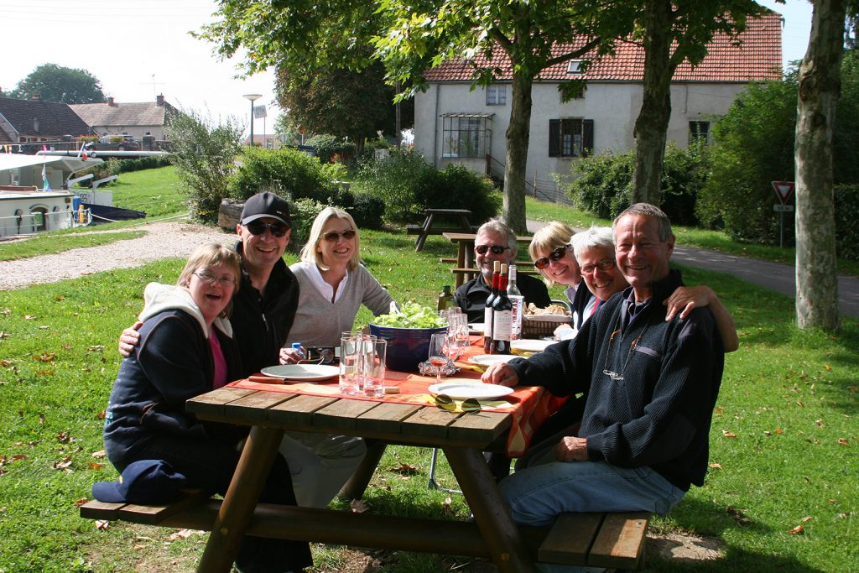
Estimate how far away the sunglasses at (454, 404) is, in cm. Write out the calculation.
Edge pixels: (433, 401), (481, 408)
Actual size ≈ 18.1 cm
Size in the image = √((481 - 433)² + (408 - 401)²) = 49 px
Focal length ≈ 820 px
Distance from the camera = focal length × actual size / size in the image = 820 × 18.1 / 49 = 302.9 cm
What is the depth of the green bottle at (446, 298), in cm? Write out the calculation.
Edge pixels: (444, 285), (444, 310)
Actual size ≈ 18.4 cm
Size in the image = 310 - 285 = 25 px
Distance from the camera = focal length × actual size / size in the image = 820 × 18.4 / 25 = 603.5 cm
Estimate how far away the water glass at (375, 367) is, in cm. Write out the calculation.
Edge pixels: (374, 337), (373, 397)
Actual size ≈ 23.5 cm
Size in the image = √((374 - 373)² + (397 - 337)²) = 60 px
Distance from the camera = focal length × actual size / size in the image = 820 × 23.5 / 60 = 321.2 cm
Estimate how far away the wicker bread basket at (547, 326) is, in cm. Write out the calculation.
Edge pixels: (522, 325), (572, 326)
Actual size ≈ 31.4 cm
Size in the image = √((572 - 522)² + (326 - 325)²) = 50 px
Distance from the camera = focal length × actual size / size in the image = 820 × 31.4 / 50 = 515.0 cm
